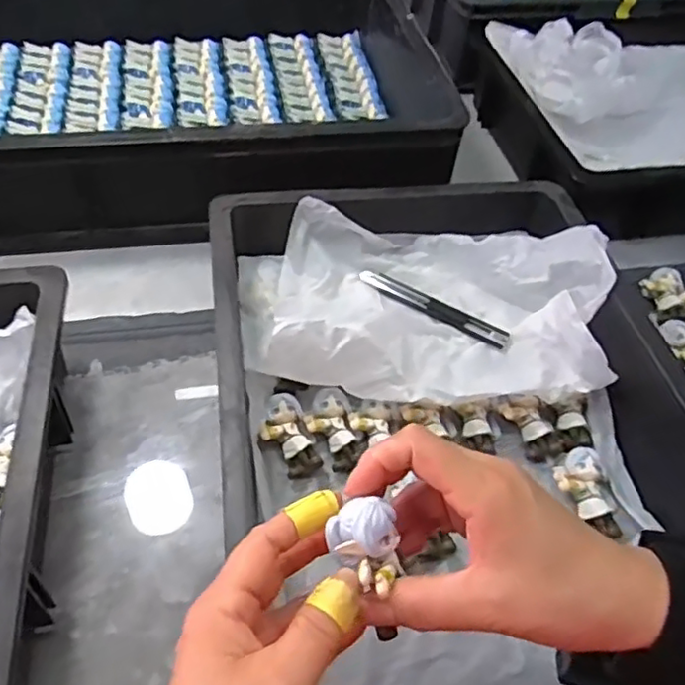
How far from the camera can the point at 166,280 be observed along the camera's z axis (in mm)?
569

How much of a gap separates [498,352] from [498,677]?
0.233m

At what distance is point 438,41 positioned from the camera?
85.7 centimetres

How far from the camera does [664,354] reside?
437mm

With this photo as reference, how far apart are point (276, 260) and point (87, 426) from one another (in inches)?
8.14

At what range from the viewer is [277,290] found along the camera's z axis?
21.00 inches

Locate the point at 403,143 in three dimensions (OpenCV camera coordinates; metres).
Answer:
(0.056, -0.188, 0.583)

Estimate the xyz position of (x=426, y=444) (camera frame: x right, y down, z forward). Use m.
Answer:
(0.036, 0.045, 0.280)

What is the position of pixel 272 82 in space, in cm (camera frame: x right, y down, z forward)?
(-8.7, -32.2, 75.5)

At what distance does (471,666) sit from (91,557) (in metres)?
0.249

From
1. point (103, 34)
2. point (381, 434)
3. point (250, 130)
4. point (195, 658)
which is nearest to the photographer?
point (195, 658)

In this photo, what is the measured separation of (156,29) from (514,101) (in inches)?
18.33

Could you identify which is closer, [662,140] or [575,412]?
[575,412]

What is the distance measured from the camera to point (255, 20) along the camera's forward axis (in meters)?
0.805

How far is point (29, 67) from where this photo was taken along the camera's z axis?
0.734m

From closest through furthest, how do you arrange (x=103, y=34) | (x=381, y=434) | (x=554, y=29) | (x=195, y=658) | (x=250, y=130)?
(x=195, y=658)
(x=381, y=434)
(x=250, y=130)
(x=554, y=29)
(x=103, y=34)

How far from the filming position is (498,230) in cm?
56.9

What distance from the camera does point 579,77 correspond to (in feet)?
2.219

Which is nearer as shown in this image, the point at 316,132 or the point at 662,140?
the point at 316,132

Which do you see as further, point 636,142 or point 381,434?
point 636,142

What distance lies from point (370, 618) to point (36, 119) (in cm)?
65.0

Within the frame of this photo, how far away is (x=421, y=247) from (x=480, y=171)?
0.202 m

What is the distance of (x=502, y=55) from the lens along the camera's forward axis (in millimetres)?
709
